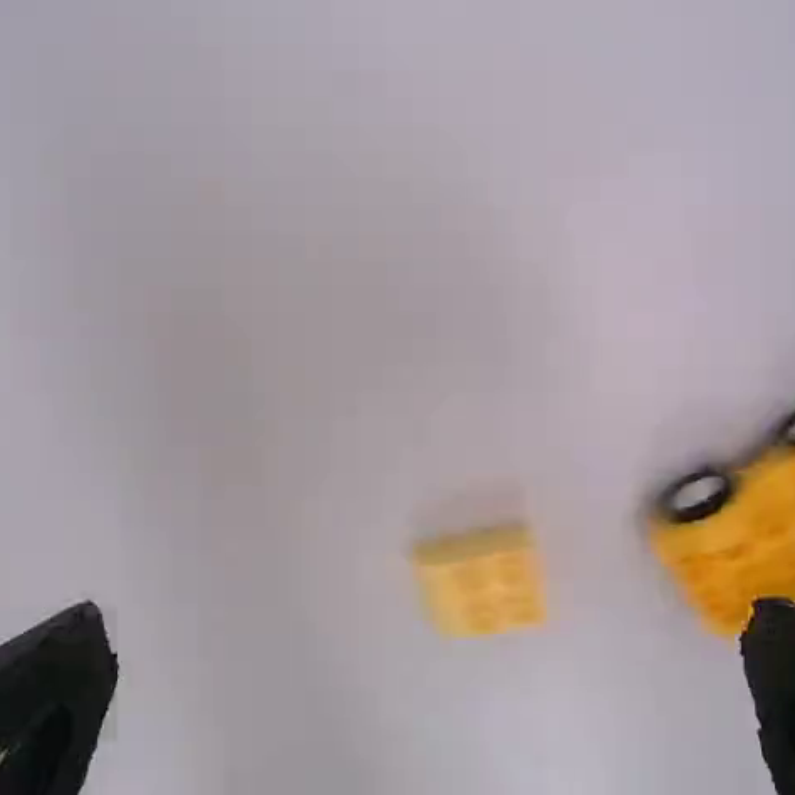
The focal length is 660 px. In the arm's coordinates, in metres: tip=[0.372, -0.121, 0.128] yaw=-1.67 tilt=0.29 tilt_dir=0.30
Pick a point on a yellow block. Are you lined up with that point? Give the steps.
Yellow block: pixel (477, 576)
Going straight down, the gripper lands at: (476, 416)
Gap right in the picture ≈ 0.002 m
Gap up in the picture ≈ -0.058 m
Picture right, in the arm's axes = (cos(yaw), sin(yaw)) = (cos(-1.67), sin(-1.67)) = (-0.099, -0.995)
Picture up, in the arm's axes = (-sin(yaw), cos(yaw)) = (0.995, -0.099)
Move = gap right * picture right + gap up * picture up = 0.002 * (-0.099, -0.995) + (-0.058) * (0.995, -0.099) = (-0.058, 0.004) m
Goal = tip + move = (0.372, -0.121) + (-0.058, 0.004) = (0.314, -0.117) m
Length of the move = sqrt((-0.058)^2 + 0.004^2) = 0.058 m
Lined up (within 0.02 m)? 0.058 >= 0.02, so no
